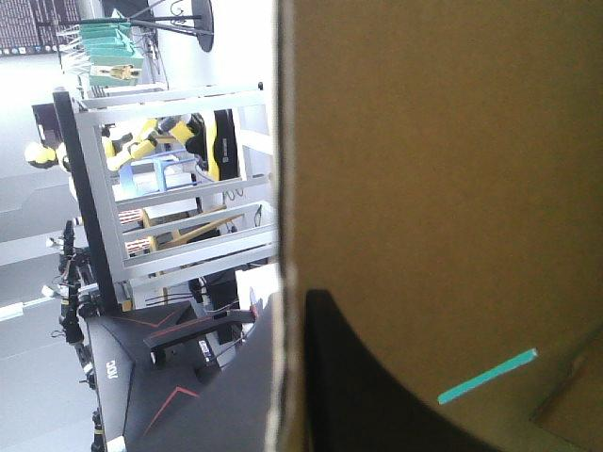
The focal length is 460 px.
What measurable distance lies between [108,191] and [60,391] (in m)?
2.89

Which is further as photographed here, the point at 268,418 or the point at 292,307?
the point at 292,307

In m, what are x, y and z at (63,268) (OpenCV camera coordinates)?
(-1.044, 0.294, 2.097)

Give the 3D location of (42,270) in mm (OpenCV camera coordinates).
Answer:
(-2902, 773, 5360)

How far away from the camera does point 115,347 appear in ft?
5.54

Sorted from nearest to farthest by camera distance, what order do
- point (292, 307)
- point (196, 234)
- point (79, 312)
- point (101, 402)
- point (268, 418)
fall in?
point (268, 418)
point (292, 307)
point (101, 402)
point (79, 312)
point (196, 234)

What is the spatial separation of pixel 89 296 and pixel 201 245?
51.3 cm

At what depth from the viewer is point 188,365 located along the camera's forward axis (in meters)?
1.61

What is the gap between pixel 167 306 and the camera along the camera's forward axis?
190.0cm

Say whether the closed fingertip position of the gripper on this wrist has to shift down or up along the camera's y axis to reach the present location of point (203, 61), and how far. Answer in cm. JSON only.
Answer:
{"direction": "up", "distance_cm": 124.9}

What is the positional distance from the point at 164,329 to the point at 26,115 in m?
4.67

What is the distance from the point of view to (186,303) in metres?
1.92

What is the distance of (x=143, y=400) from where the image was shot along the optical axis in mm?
1474

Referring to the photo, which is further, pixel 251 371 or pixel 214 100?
pixel 214 100

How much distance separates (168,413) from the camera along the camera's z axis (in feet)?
4.69

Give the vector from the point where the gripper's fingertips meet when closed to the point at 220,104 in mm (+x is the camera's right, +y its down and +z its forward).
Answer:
(-323, -442, 1810)

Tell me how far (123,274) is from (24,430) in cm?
255.0

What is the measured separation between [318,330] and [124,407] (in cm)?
158.3

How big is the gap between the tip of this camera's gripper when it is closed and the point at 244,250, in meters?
2.05

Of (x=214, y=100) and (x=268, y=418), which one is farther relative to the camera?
(x=214, y=100)

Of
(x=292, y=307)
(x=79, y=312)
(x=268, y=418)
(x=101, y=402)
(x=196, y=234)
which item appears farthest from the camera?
(x=196, y=234)

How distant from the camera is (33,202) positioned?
18.961 ft

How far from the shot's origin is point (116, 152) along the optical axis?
11.430ft

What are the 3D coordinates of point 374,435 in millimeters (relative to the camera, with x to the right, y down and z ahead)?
(10, 30, 61)

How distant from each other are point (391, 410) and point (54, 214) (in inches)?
258.92

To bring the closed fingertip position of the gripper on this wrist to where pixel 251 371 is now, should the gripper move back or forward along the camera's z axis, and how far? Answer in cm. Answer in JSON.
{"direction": "back", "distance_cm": 4.0}

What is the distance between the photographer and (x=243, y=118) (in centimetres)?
308.6
